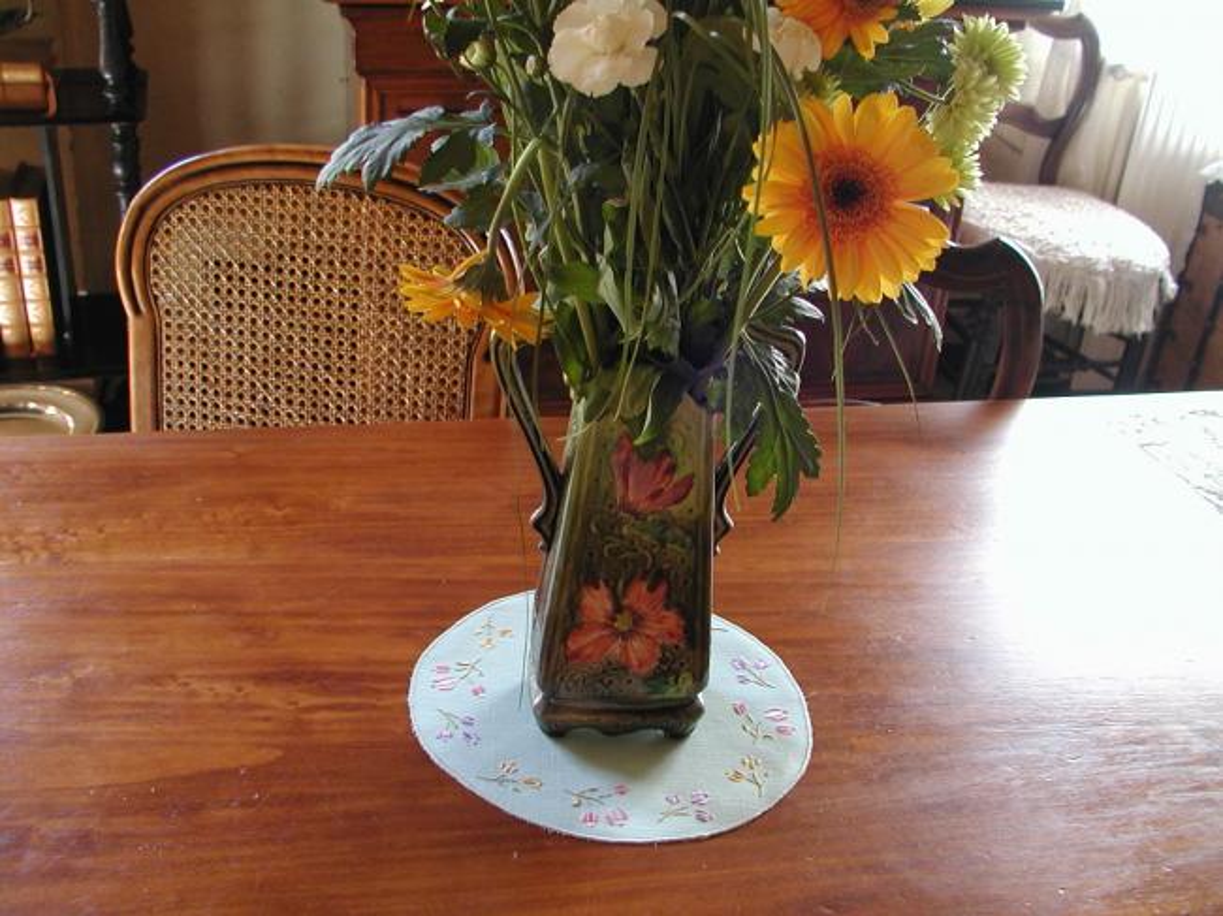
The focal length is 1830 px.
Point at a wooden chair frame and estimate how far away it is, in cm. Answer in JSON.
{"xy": [239, 175], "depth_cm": 183.7}
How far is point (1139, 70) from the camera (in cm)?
341.4
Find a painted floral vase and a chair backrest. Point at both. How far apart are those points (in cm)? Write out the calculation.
Painted floral vase: pixel (621, 568), depth ≈ 135.1 cm
Chair backrest: pixel (286, 298), depth ≈ 187.4 cm
Offset across the image ≈ 41.9 cm
Depth offset = 187.4 − 135.1 = 52.3 cm
Total distance = √(offset across the image² + depth offset²) = √(41.9² + 52.3²) = 67.0 cm
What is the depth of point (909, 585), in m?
1.597
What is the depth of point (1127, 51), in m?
3.442
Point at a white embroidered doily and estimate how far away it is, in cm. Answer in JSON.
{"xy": [604, 766], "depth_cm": 140.4}
